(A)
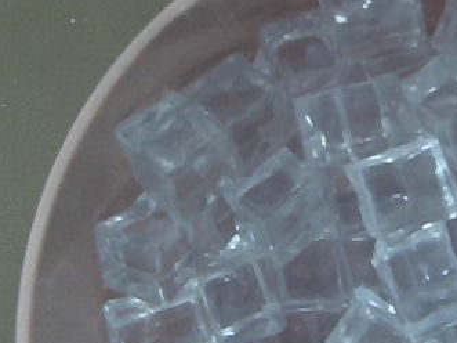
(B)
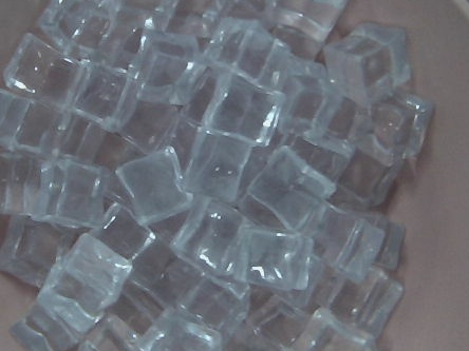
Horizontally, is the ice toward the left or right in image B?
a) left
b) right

a

